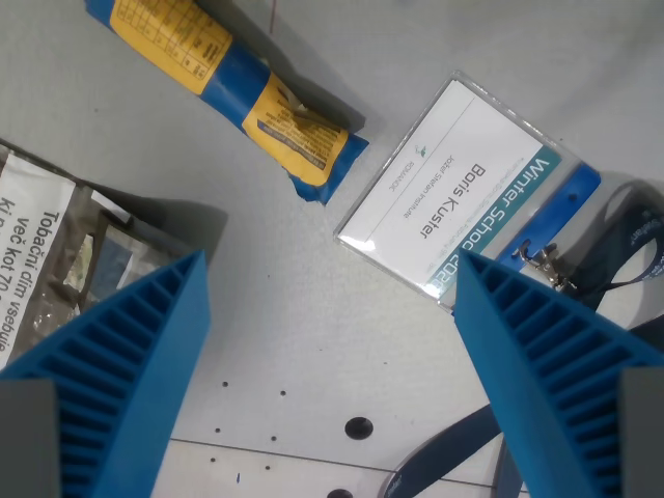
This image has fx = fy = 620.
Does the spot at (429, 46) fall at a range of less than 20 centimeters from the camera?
Nope
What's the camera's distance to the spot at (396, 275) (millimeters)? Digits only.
355
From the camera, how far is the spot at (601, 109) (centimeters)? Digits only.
31.7
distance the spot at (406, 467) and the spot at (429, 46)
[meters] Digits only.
0.263
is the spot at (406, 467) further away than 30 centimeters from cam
Yep
